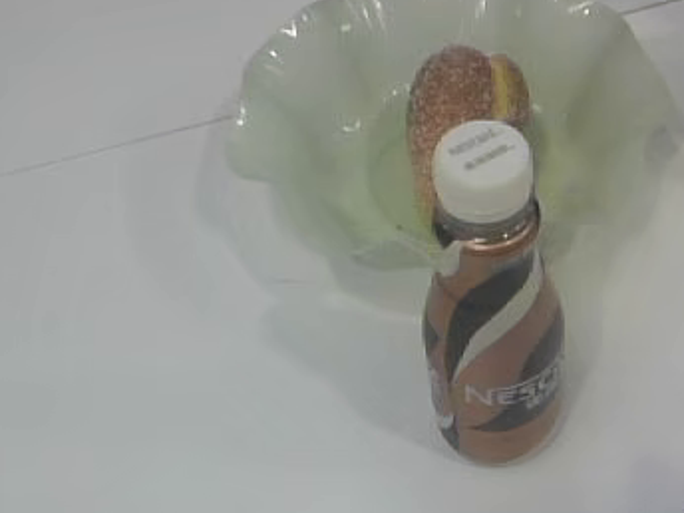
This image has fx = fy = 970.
**To place the bottle at [496, 317] at the bread at [464, 86], would a person move it down or up in the picture?
[A] down [B] up**
B

**Is the bottle at [496, 317] narrower than a width of 3 centimeters?
[A] No [B] Yes**
A

**which way should the bread at [464, 86] move sideways to be horizontally centered in the image? pick one please.
[A] left [B] right**
A

